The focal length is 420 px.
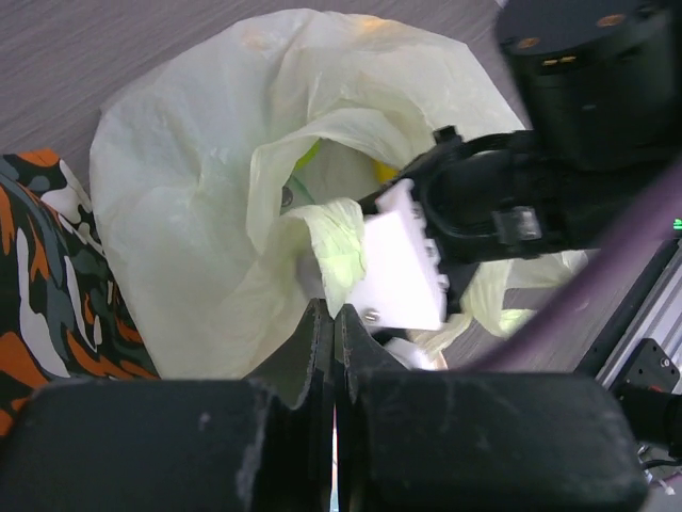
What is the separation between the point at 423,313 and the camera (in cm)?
17.5

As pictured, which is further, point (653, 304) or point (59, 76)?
point (653, 304)

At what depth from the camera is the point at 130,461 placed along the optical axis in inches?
1.20

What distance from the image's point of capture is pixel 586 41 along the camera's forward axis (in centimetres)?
12.3

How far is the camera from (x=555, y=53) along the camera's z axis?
129mm

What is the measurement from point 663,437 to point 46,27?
73.0 cm

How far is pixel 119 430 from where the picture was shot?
0.032 meters

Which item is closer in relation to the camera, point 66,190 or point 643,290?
point 66,190

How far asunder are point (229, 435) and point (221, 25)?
1.572 feet

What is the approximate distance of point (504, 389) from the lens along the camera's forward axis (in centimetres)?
3.4

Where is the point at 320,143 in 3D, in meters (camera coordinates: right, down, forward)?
(-0.023, -0.120, 0.439)

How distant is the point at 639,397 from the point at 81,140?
2.110 ft

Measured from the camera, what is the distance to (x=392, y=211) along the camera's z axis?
0.169 m

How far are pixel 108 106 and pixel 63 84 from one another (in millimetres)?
43

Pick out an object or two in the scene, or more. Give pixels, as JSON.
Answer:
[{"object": "plastic bag", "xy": [182, 213]}]

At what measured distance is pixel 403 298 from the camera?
171 millimetres

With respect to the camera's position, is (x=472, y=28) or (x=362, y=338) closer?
(x=362, y=338)

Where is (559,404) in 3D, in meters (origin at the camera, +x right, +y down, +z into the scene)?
(0.017, 0.012, 0.033)
